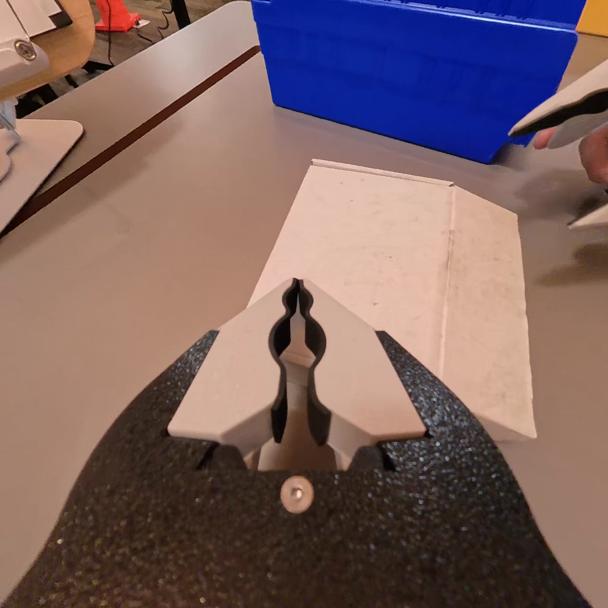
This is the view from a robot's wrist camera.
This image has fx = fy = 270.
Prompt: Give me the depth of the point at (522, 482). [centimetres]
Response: 15.0 centimetres

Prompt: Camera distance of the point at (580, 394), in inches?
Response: 6.8 inches

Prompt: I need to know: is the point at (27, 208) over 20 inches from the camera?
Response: no

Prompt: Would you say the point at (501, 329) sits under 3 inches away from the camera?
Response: no

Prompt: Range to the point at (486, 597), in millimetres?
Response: 39 millimetres

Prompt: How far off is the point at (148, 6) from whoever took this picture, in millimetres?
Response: 2604 millimetres

